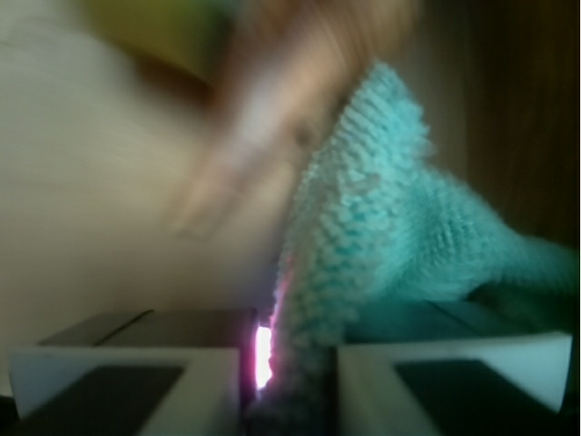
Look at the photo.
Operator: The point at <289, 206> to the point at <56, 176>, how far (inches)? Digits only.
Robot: 2.6
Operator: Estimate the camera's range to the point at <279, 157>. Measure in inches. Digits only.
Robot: 3.3
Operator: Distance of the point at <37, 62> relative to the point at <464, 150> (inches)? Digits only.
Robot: 5.2
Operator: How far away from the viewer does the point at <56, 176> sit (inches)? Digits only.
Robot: 3.0
